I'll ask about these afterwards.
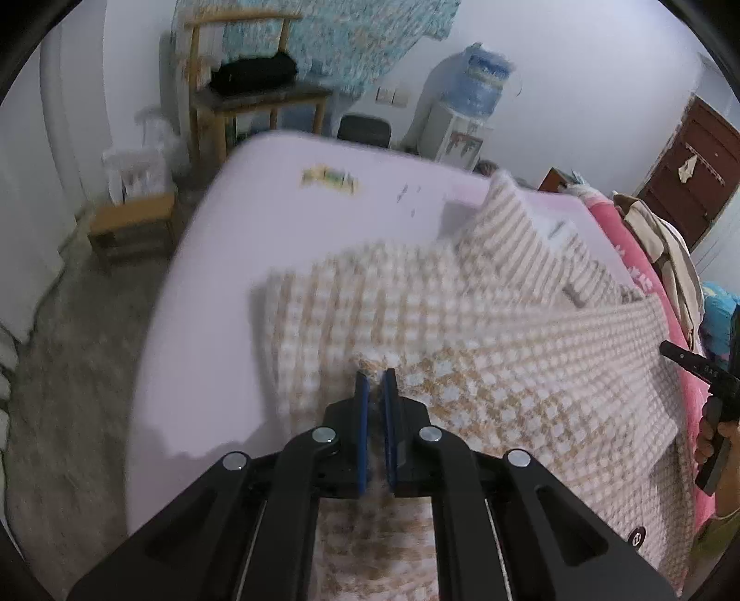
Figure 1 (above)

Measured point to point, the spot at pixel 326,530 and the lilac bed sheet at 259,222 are 21.0 centimetres apart.
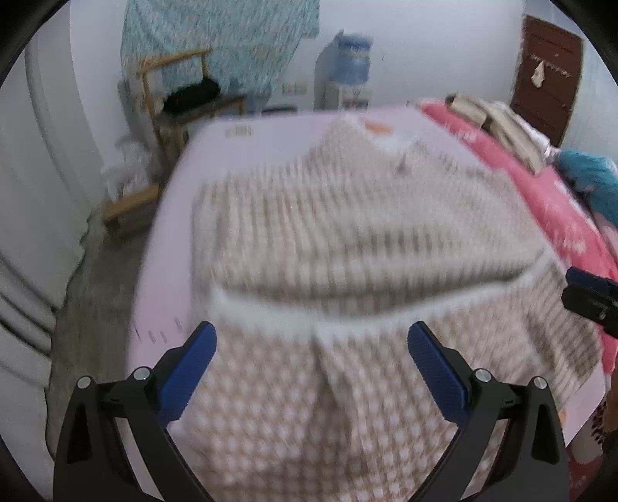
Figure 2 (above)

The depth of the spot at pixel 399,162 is 30.4 centimetres.
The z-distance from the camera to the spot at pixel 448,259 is 17.5 centimetres.
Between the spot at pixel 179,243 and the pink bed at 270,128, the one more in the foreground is the spot at pixel 179,243.
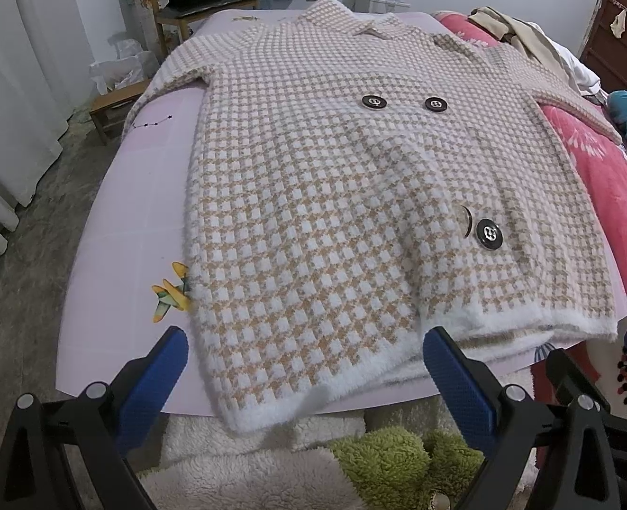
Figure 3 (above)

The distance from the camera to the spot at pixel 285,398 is 15.8 centimetres.
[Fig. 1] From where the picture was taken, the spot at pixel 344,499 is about 10.1 centimetres away.
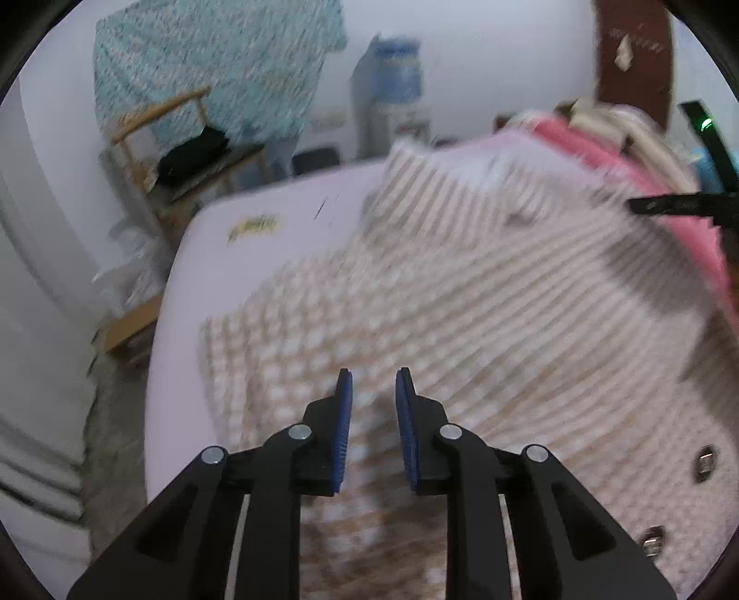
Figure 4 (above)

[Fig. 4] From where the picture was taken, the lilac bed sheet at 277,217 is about 29.1 centimetres away.
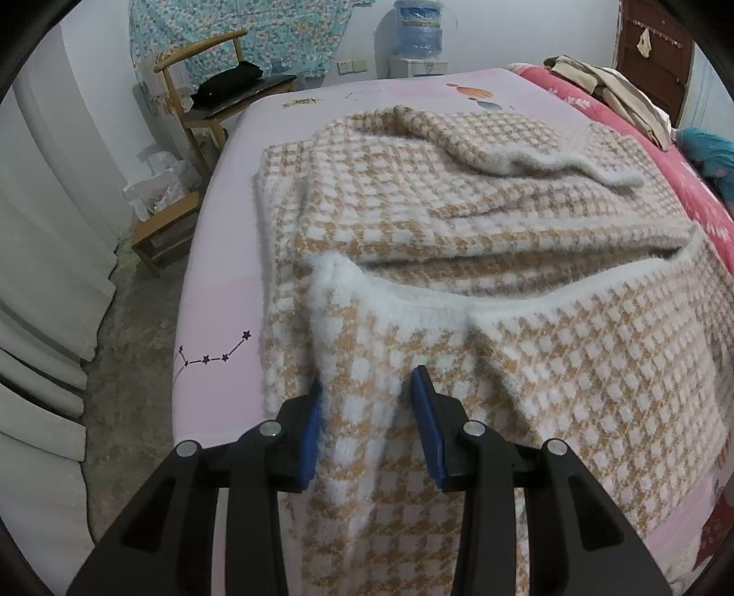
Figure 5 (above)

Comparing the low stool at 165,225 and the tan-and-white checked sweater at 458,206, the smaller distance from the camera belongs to the tan-and-white checked sweater.
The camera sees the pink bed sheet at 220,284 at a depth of 16.9 centimetres.
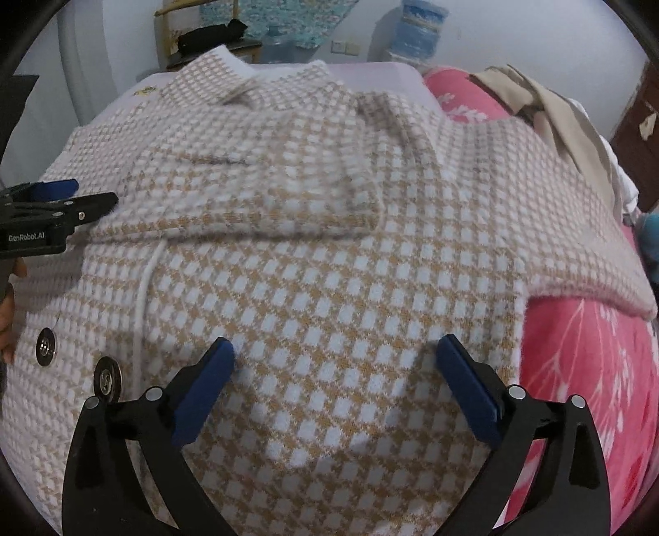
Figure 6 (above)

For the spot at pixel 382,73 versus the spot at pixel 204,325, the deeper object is the spot at pixel 382,73.
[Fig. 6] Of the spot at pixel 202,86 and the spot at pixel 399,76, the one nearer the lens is the spot at pixel 202,86.
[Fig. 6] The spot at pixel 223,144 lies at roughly 15.8 centimetres from the camera.
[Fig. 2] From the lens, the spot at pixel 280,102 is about 142.0 centimetres away.
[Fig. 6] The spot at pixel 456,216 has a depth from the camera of 12.4 centimetres.
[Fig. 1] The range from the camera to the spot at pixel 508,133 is 122.4 centimetres.
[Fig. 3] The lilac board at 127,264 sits 20.0 centimetres from the camera.
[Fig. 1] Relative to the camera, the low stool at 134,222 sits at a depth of 52.6 centimetres.
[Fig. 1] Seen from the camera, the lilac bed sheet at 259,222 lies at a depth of 20.6 centimetres.
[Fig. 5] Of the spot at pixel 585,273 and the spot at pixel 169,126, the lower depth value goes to the spot at pixel 585,273.
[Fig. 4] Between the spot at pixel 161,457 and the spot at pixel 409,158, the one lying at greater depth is the spot at pixel 409,158.
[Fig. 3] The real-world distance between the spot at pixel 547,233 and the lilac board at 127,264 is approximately 35.8 centimetres.
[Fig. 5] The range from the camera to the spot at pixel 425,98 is 32.9 centimetres.
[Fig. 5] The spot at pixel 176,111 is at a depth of 73.0 centimetres.
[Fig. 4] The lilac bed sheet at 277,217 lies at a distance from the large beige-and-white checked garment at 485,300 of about 23.7 centimetres.
